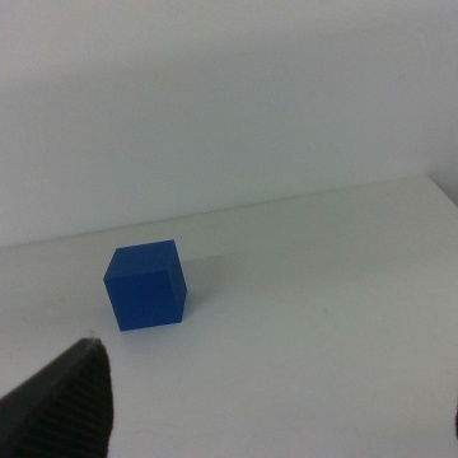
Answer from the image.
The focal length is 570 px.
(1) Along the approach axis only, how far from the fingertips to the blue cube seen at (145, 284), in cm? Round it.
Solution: Approx. 30 centimeters.
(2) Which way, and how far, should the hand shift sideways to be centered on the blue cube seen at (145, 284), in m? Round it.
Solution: 0.09 meters to the left.
